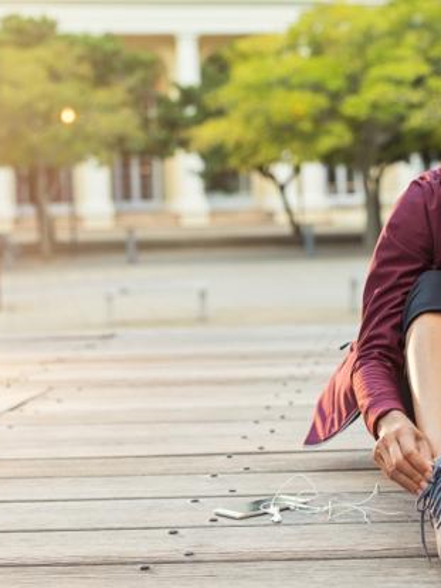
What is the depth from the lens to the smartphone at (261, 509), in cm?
324.4
